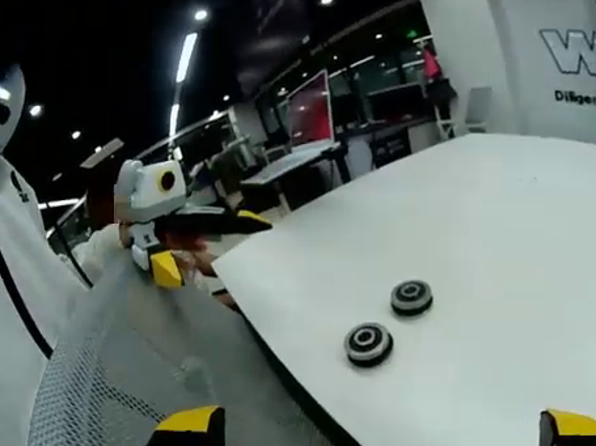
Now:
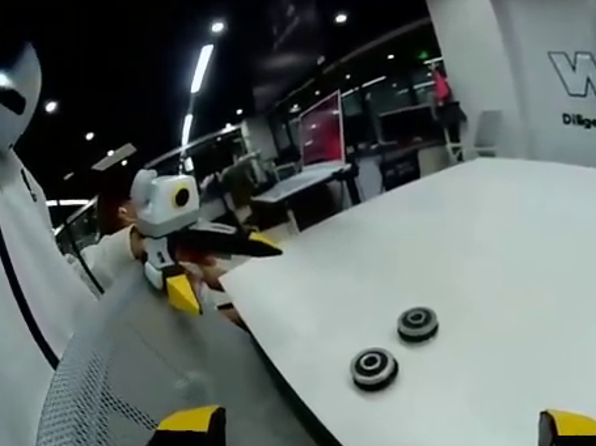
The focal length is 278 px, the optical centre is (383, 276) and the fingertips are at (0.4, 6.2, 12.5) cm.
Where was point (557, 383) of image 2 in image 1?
[554, 362]
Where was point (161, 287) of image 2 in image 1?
[147, 267]
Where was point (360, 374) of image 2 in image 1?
[354, 350]
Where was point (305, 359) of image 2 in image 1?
[298, 336]
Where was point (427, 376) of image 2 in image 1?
[423, 351]
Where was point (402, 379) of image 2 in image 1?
[397, 354]
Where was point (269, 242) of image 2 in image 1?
[257, 217]
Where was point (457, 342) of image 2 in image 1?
[452, 316]
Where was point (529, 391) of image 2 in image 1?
[526, 369]
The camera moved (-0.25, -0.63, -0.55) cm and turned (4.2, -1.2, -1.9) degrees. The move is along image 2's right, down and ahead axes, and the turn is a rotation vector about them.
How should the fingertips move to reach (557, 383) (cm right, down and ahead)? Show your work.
In image 1: (554, 362)
Lens distortion: too large to triangulate
Estimated depth ≈ 19.6 cm
Right of the camera ≈ 15.2 cm
Down from the camera ≈ 9.5 cm
Offset = (right, down, depth) - fingertips = (15.2, 9.5, 19.6) - (0.4, 6.2, 12.5) = (14.8, 3.3, 7.1) cm
Between the fingers? no
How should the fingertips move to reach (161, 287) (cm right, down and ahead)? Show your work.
In image 1: (147, 267)
Lens distortion: too large to triangulate
Estimated depth ≈ 20.5 cm
Right of the camera ≈ -21.4 cm
Down from the camera ≈ 1.1 cm
Offset = (right, down, depth) - fingertips = (-21.4, 1.1, 20.5) - (0.4, 6.2, 12.5) = (-21.8, -5.1, 8.0) cm
Between the fingers? no
